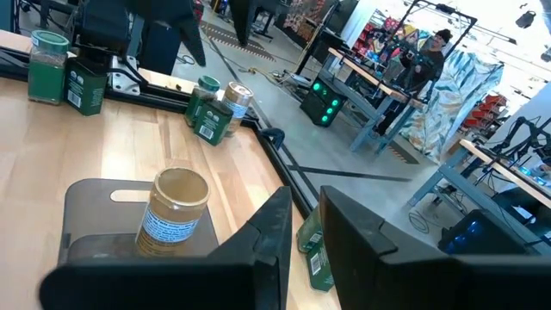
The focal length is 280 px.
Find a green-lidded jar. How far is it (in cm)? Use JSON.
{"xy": [50, 43], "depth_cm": 41.0}
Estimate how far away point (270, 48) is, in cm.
522.2
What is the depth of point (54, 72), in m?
0.434
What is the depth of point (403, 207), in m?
2.868
